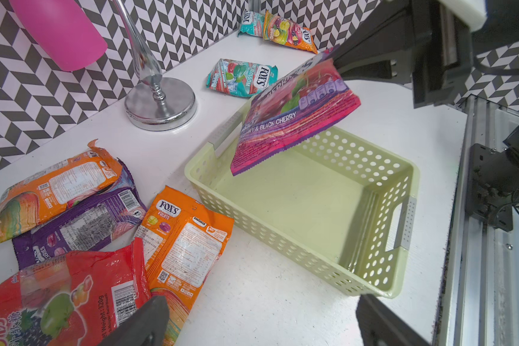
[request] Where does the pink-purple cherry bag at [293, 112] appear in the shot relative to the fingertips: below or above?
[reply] above
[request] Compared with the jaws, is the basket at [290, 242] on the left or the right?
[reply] right
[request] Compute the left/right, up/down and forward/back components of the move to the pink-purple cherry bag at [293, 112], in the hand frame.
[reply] right by 4.3 centimeters / up by 5.8 centimeters / forward by 14.9 centimeters
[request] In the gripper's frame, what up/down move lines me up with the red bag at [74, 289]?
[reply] down by 10.7 centimeters
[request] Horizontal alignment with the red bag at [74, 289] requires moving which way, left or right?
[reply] left
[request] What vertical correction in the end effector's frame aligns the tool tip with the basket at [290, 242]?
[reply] down by 8.1 centimeters
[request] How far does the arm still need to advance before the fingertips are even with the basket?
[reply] 12.7 centimeters
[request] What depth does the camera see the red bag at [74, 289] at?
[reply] 22.0 centimeters
